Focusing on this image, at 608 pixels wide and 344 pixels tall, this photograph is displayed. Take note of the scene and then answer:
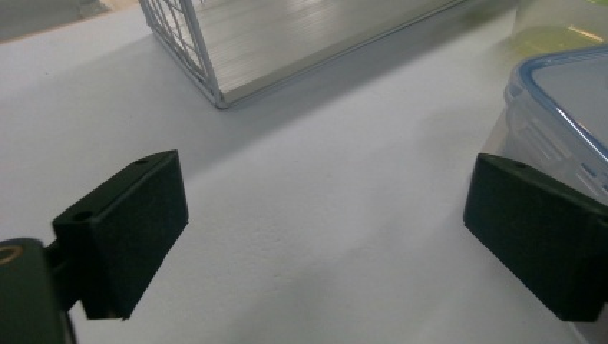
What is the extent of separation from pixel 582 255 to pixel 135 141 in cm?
22.7

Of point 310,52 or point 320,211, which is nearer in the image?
point 320,211

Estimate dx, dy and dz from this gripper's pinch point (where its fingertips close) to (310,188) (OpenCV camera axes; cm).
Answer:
(-0.6, 0.7, 6.7)

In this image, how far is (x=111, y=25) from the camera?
12.53 inches

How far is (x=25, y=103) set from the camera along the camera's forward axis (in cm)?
24.0

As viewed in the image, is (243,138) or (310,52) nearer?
(243,138)

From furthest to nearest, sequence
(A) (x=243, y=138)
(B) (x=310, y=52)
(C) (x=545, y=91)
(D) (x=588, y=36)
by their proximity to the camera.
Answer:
(D) (x=588, y=36), (B) (x=310, y=52), (A) (x=243, y=138), (C) (x=545, y=91)

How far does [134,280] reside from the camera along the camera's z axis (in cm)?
7.1

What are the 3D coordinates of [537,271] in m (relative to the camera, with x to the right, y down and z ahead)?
(0.056, 0.024, 0.074)

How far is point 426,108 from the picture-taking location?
0.219 m

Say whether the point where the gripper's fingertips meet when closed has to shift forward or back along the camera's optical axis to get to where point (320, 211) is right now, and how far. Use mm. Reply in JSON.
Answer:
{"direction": "forward", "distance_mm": 57}

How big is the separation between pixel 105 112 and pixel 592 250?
10.69 inches

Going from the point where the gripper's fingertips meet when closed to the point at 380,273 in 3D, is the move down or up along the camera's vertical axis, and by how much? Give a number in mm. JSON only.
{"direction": "down", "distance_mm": 45}

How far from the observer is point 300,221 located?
0.165 metres

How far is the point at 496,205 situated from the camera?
84mm

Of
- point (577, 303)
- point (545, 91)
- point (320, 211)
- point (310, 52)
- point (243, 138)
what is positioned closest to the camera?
point (577, 303)

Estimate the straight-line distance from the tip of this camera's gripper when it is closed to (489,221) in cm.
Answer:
5.0

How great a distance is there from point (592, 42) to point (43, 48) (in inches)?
19.38

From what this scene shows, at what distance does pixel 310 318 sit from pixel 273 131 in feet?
0.395

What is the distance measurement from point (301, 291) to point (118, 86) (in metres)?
0.222

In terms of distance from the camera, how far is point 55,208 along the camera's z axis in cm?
17.7

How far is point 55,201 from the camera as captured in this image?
18.1 centimetres

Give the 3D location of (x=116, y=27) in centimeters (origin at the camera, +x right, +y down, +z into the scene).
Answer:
(-19.0, -14.7, 31.3)

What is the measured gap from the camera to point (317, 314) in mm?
135

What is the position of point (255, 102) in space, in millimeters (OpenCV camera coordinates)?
(-35, -51, 229)

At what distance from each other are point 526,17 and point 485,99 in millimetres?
141

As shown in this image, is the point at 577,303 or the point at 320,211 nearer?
the point at 577,303
